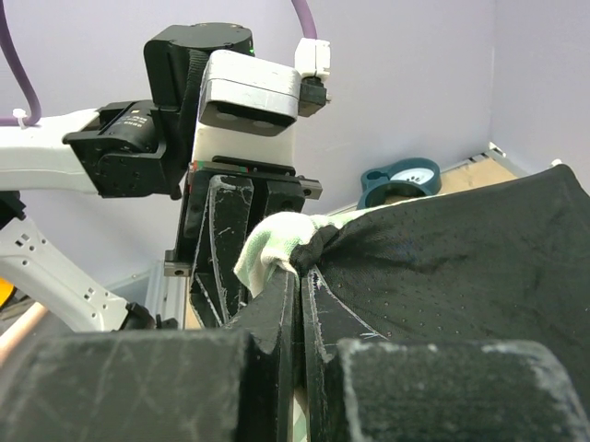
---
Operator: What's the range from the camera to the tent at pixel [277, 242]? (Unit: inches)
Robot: 5.3 inches
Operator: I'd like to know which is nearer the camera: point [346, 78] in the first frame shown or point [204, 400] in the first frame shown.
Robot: point [204, 400] in the first frame shown
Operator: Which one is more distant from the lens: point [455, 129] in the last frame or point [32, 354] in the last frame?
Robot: point [455, 129] in the last frame
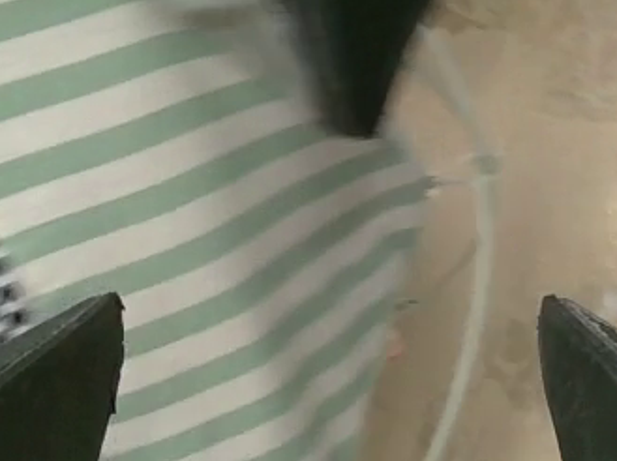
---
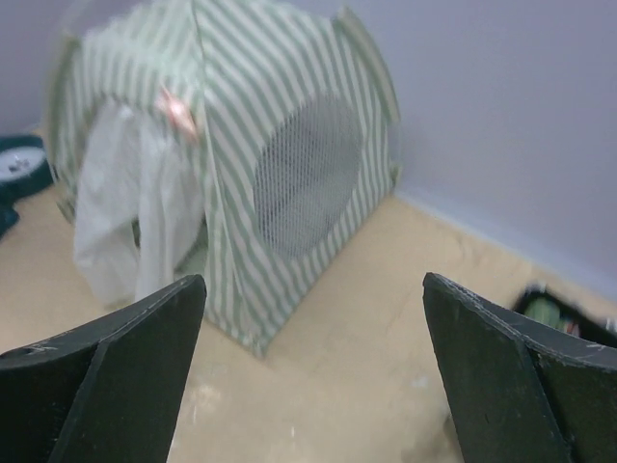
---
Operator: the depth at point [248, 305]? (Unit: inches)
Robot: 16.0 inches
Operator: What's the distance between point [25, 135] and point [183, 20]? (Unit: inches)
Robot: 18.4 inches
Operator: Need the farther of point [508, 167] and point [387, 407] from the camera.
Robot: point [508, 167]
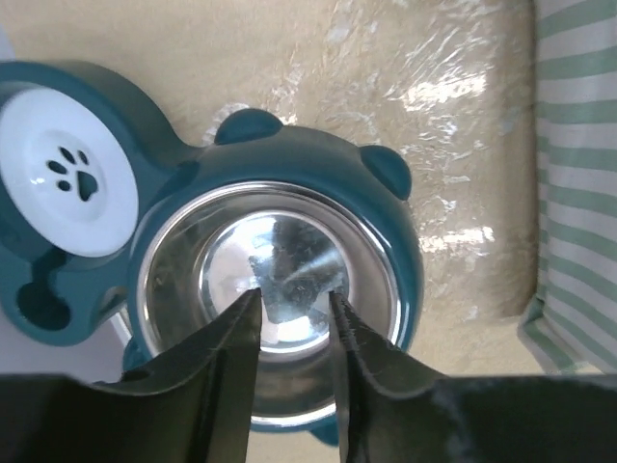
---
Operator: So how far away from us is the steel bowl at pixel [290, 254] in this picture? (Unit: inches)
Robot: 6.9 inches
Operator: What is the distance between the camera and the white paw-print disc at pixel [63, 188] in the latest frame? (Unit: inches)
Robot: 8.1 inches
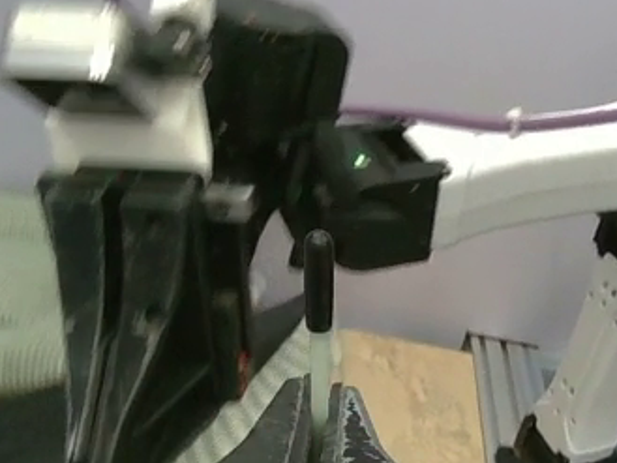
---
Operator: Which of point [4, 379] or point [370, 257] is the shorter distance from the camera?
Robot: point [370, 257]
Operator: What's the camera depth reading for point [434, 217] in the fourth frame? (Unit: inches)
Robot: 8.4 inches
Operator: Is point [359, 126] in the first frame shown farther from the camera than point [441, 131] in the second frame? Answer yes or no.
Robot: yes
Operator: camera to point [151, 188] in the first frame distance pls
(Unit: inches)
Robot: 11.2 inches
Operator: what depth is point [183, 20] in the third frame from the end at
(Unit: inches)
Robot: 13.6 inches
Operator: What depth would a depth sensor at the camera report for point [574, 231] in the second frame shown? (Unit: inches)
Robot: 19.4 inches
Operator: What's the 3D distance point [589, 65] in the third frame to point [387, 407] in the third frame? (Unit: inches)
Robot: 17.1 inches
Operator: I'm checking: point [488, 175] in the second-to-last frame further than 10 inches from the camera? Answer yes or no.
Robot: no
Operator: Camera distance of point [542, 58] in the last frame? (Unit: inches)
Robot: 30.1 inches
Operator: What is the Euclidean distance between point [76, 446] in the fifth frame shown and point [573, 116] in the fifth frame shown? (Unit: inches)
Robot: 12.9 inches
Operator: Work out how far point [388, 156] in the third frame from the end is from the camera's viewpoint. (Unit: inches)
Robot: 22.3 inches
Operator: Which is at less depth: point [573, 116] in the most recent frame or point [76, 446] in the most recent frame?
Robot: point [76, 446] in the most recent frame
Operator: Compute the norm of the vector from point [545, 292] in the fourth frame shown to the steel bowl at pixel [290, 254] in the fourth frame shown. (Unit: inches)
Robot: 5.7 inches
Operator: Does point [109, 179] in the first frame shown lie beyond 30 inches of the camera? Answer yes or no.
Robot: no
